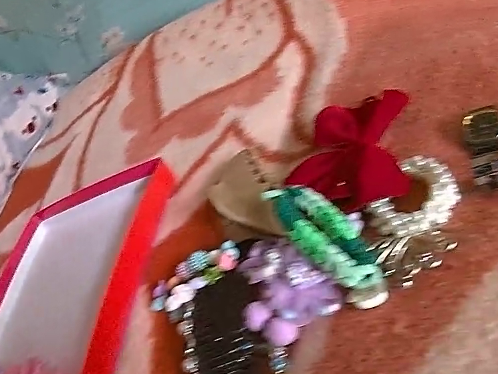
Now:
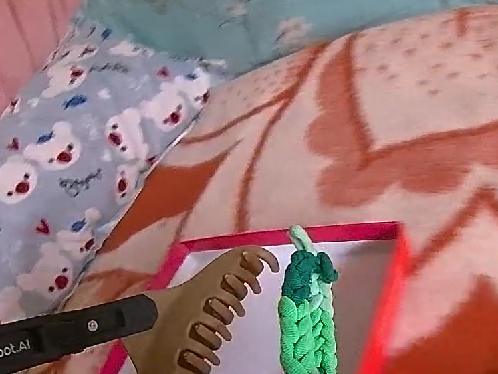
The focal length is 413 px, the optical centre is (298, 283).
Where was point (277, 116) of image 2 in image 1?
[102, 109]
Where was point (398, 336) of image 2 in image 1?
[161, 233]
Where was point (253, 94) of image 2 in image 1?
[86, 96]
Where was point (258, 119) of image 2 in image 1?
[90, 115]
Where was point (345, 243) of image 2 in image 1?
[133, 184]
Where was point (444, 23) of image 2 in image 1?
[216, 8]
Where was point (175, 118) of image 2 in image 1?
[31, 127]
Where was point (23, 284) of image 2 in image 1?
out of view
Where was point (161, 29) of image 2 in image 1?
[16, 54]
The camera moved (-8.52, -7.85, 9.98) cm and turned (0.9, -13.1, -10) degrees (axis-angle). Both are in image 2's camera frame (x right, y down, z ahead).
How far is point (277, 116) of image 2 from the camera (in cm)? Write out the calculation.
Same point in image 1: (102, 109)
Lens distortion: too large to triangulate
Estimated depth ~ 44.7 cm
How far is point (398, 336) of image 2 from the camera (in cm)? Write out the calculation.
Same point in image 1: (161, 233)
Lens distortion: too large to triangulate
Estimated depth ~ 23.6 cm
